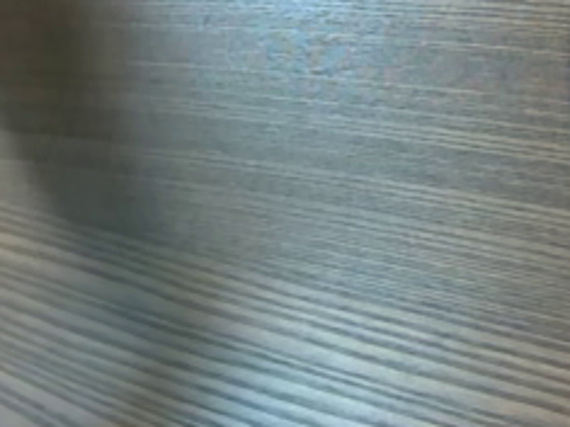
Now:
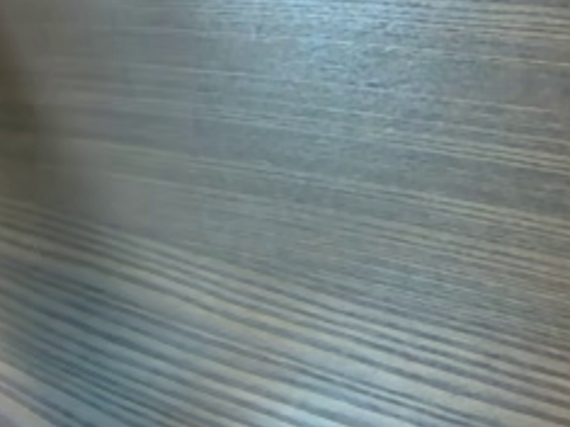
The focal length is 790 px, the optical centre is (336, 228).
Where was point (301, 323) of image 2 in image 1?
[259, 309]
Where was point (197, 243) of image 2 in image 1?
[155, 234]
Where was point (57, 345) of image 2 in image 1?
[24, 339]
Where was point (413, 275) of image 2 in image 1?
[363, 258]
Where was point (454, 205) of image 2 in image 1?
[400, 188]
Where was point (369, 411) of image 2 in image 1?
[327, 393]
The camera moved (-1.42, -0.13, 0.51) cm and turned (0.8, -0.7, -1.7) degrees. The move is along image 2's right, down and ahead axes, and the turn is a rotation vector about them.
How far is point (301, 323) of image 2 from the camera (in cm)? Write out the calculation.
In image 1: (259, 309)
Lens distortion: small
With the camera's turn undone = (259, 309) rotated by (-0.8, 0.7, 1.7) degrees = (266, 318)
Shift in x = 266 - 301 = -35 px
Pixels from centre = 266 - 336 = -70 px
Depth = (focal length × move right - pixels from centre × move ahead) / shift = (790 × (-1.42) - (-70) × 0.51) / (-35) = (-1121.8 - (-35.7)) / (-35) = -1086.1 / (-35) = 31.0 cm
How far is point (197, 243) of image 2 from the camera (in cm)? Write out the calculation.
In image 1: (155, 234)
Lens distortion: small
With the camera's turn undone = (155, 234) rotated by (-0.8, 0.7, 1.7) degrees = (165, 240)
Shift in x = 165 - 197 = -32 px
Pixels from centre = 165 - 336 = -171 px
Depth = (focal length × move right - pixels from centre × move ahead) / shift = (790 × (-1.42) - (-171) × 0.51) / (-32) = (-1121.8 - (-87.21)) / (-32) = -1034.59 / (-32) = 32.3 cm
